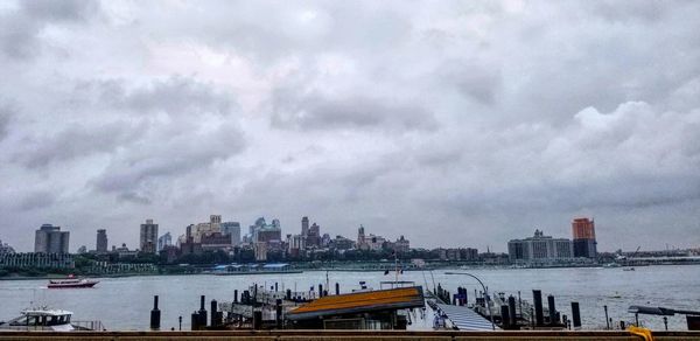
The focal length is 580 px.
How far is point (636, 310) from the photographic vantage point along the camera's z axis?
58875 millimetres

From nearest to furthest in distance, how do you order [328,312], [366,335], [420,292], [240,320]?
[366,335], [328,312], [420,292], [240,320]

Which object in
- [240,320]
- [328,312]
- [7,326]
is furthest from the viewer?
[240,320]

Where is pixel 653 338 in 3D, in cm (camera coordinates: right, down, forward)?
(801, 441, 1538)

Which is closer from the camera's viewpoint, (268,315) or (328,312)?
(328,312)

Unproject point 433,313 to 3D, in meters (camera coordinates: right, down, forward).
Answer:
(6.82, 11.69, 47.72)

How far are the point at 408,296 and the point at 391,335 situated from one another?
19223 mm

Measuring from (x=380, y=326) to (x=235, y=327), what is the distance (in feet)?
104

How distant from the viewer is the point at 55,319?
52.3 metres

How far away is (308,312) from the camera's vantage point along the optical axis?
3259 centimetres

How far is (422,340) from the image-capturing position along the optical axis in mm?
15938

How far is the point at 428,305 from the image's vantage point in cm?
5706

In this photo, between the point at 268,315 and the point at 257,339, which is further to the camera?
the point at 268,315

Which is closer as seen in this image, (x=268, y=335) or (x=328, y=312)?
(x=268, y=335)

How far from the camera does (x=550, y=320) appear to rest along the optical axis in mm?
65875

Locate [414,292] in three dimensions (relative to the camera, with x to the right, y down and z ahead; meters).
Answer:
(4.12, 7.76, 37.16)

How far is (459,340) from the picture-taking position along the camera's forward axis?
1566 cm

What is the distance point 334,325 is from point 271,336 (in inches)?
615

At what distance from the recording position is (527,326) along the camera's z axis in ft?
194

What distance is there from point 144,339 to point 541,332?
11.3 m

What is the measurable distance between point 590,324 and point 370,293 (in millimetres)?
52761

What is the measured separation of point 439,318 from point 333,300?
803 centimetres

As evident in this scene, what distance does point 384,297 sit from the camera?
35219mm
